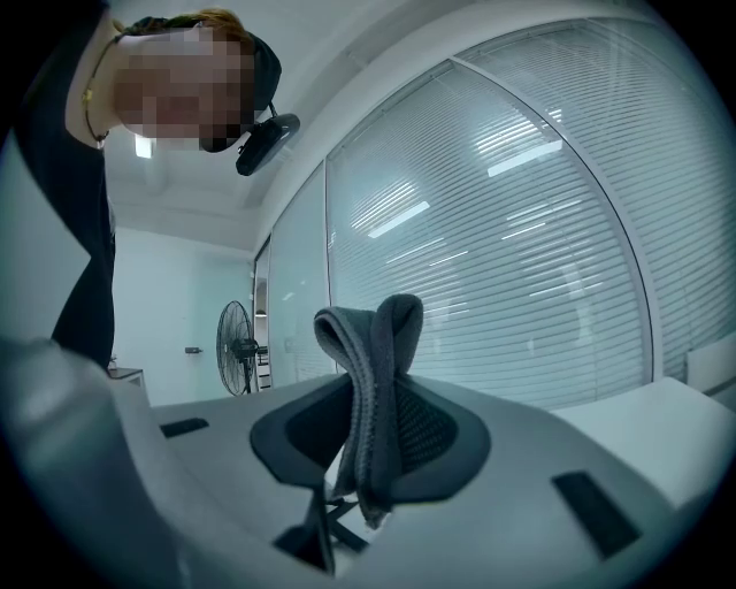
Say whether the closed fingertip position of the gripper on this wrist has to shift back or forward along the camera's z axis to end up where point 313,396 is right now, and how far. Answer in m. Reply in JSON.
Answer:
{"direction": "back", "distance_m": 0.038}

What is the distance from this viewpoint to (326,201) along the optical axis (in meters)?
0.98

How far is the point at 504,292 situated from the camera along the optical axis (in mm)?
389

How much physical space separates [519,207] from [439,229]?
241mm

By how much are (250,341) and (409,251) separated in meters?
1.35

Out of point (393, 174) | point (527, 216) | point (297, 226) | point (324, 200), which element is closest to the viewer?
point (527, 216)

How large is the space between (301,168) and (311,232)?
875mm

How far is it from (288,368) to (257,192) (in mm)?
2627

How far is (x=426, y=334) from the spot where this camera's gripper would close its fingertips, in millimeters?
457

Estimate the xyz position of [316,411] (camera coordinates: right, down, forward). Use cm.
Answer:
(-2.5, 5.2, 6.4)

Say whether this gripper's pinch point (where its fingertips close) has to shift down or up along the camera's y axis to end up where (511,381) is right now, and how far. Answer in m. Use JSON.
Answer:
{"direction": "down", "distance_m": 0.180}

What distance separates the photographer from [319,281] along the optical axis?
3.093 feet

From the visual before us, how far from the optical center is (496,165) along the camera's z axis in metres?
0.39

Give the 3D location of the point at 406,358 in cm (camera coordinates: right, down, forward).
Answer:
(2.1, 4.5, 11.0)

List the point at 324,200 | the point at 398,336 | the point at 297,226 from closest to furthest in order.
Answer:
the point at 398,336 → the point at 324,200 → the point at 297,226

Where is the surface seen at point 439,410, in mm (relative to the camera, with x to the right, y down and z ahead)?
(26, 48, 59)

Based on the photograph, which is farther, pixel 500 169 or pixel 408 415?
pixel 500 169

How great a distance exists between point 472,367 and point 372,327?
17.95 inches

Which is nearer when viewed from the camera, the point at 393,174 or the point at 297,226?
the point at 393,174

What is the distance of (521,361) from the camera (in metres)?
0.34

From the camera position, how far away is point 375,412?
0.08 meters

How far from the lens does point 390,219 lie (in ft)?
2.14

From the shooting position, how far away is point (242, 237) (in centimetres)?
211.3

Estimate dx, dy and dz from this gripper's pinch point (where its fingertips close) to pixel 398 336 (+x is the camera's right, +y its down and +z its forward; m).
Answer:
(0.022, -0.023, 0.005)

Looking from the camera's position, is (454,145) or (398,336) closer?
(398,336)

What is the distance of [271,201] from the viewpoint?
1.93 meters

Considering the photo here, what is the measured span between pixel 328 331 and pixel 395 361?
0.05 m
